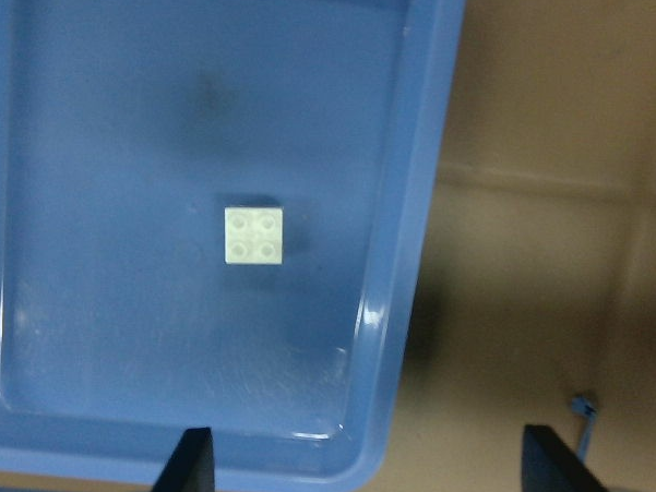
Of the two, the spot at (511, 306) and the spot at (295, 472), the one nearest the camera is the spot at (295, 472).
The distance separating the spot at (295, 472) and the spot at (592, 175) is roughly twenty-seven centimetres.
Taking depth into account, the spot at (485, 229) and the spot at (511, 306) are six centimetres apart.
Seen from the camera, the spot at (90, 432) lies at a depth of thirty-two centimetres.
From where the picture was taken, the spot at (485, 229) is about thirty-four centimetres away.
